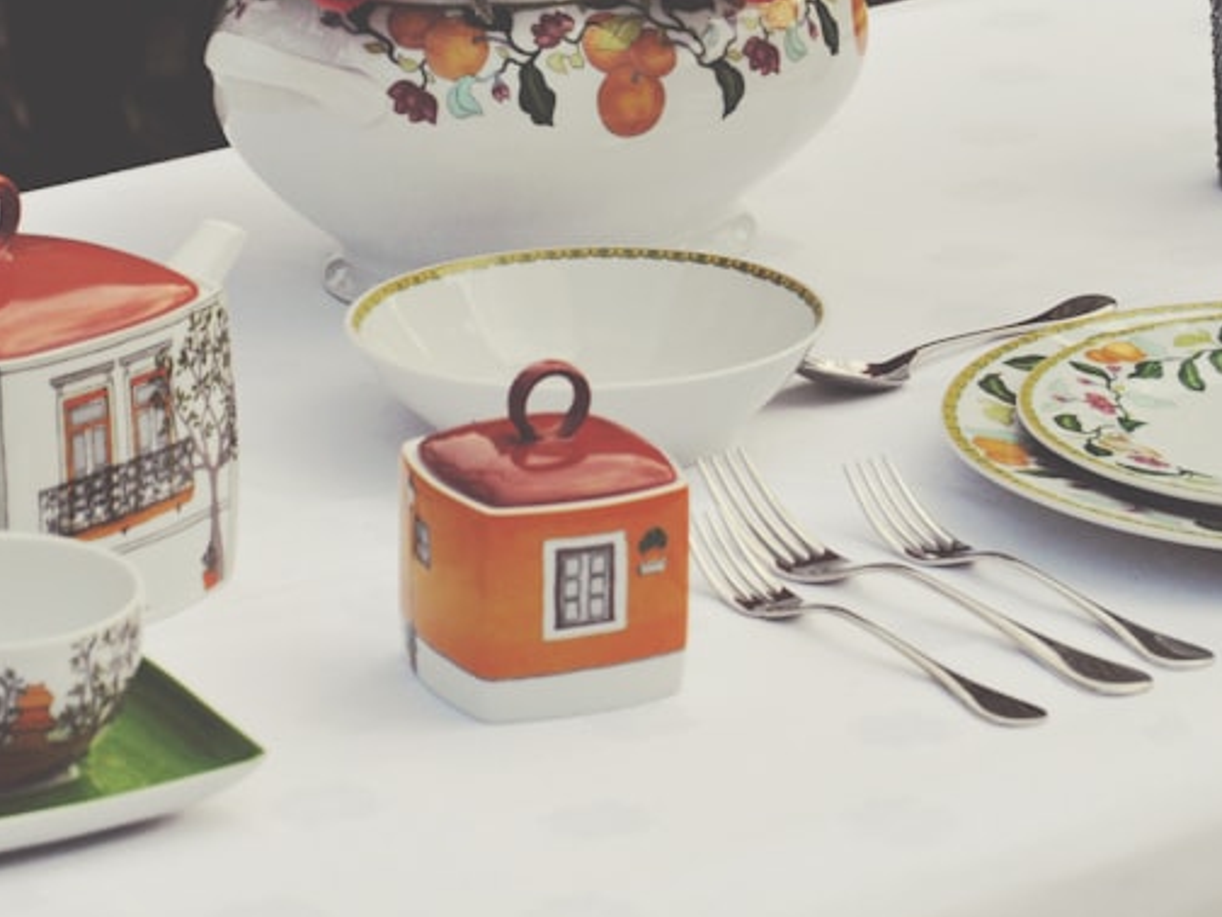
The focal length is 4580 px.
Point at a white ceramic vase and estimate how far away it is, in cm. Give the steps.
Pixel: (527, 112)
Edges: (226, 132), (852, 83)
Size in pixels = sqrt((852 - 226)^2 + (132 - 83)^2) = 628 px
Real size: about 23.8 cm
Distance = focal length * real size / size in pixels = 4580 * 23.8 / 628 = 173.6 cm
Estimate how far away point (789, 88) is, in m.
1.758
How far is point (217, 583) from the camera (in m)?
1.528
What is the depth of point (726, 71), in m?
1.738
